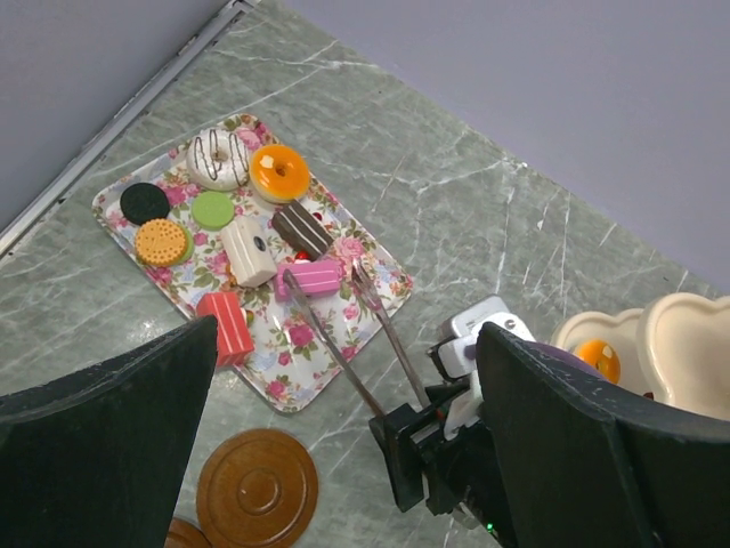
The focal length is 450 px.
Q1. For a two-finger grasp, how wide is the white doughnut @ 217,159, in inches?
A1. My estimate is 2.5 in.

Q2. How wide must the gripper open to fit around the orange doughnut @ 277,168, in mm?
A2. About 67 mm, judging by the image.

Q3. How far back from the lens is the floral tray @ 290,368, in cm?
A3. Looks like 45.8 cm.

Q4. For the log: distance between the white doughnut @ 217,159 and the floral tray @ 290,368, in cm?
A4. Around 24.2 cm, point to point.

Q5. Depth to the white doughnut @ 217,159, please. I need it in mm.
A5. It's roughly 493 mm from the lens.

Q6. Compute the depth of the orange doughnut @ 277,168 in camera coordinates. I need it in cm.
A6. It's 50.3 cm away.

